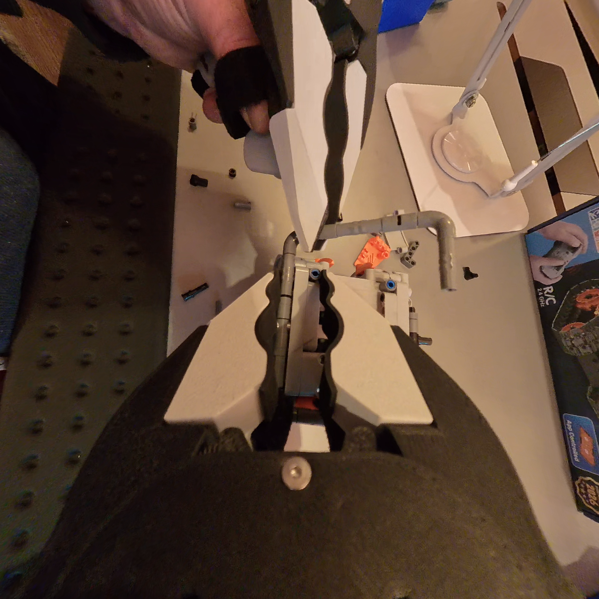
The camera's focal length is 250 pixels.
Identify whichever of the black studded mat at (90, 291) and the surface at (542, 465) lies farther from the camera.

The surface at (542, 465).

From the camera, how far is the surface at (232, 371)? A rough figure will do.

76 mm.

Camera distance of the surface at (180, 350)? A rough figure will do.

82 mm.

Between the surface at (335, 392) and the tube at (372, 228), what's closest to the camera?

The surface at (335, 392).

I'd like to know how much farther the surface at (527, 293) is than the surface at (25, 314) from where the camera is. A rough figure will do.

131 mm.

How far away from the viewer does the printed box at (570, 324) sit? A rough figure will do.

276 mm.

